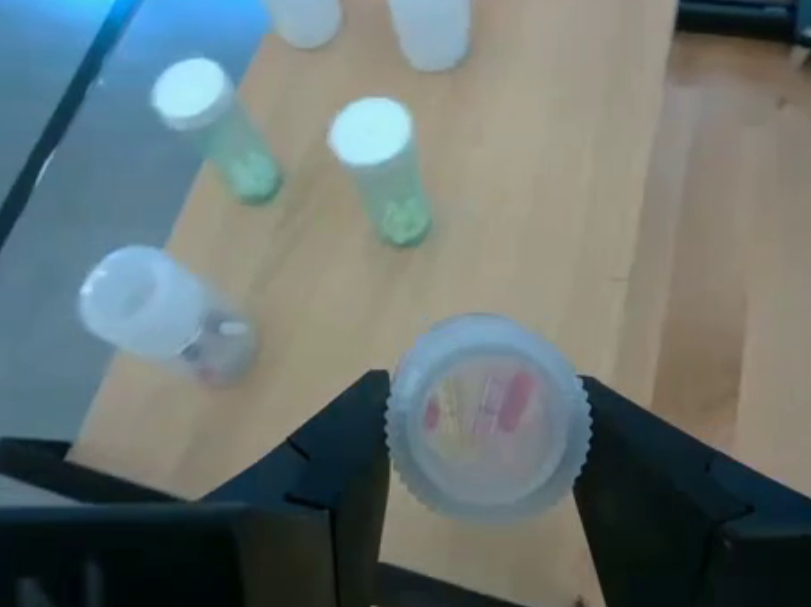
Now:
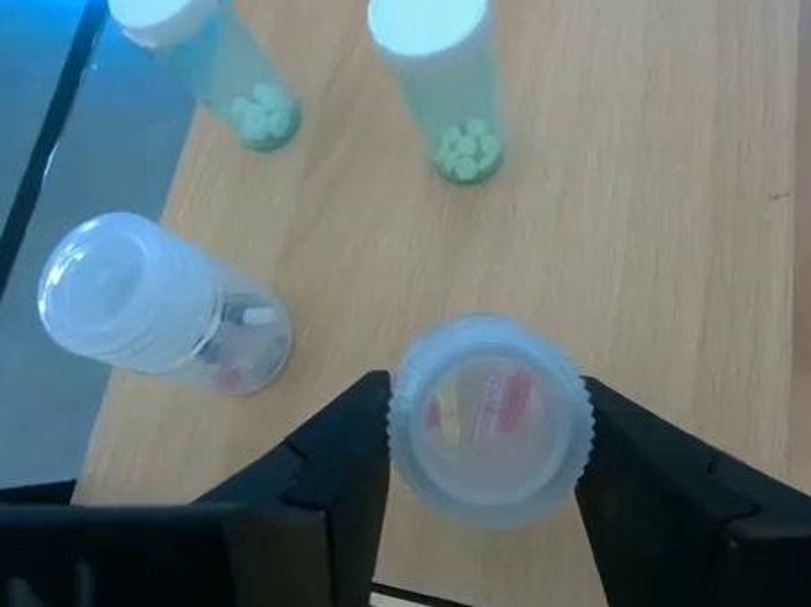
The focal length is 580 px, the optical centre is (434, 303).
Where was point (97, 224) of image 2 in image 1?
[123, 253]
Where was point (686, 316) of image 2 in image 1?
hidden
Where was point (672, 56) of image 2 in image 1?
[561, 168]
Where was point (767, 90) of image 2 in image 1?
[623, 201]
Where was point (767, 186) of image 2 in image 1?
[613, 271]
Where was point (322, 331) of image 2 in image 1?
[279, 345]
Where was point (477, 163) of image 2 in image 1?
[408, 232]
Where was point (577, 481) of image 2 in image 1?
on the gripper
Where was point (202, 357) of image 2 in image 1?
[186, 355]
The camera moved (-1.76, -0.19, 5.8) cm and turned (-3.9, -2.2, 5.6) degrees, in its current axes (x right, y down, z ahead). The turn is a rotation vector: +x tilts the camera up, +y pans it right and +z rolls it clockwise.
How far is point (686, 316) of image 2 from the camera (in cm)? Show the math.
Match in image 1: hidden, so can't triangulate
Estimated depth ≈ 15.5 cm
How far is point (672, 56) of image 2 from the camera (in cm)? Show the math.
Match in image 1: (561, 168)
Lens distortion: small
With the camera's turn undone = (561, 168) rotated by (3.9, 2.2, -5.6) degrees = (571, 111)
Parallax in x = 571 - 672 = -101 px
Pixels from centre = 571 - 434 = 137 px
Depth = (focal length × move right - pixels from centre × move ahead) / parallax = (580 × (-1.76) - 137 × 5.8) / (-101) = (-1020.8 - 794.6) / (-101) = -1815.4 / (-101) = 18.0 cm
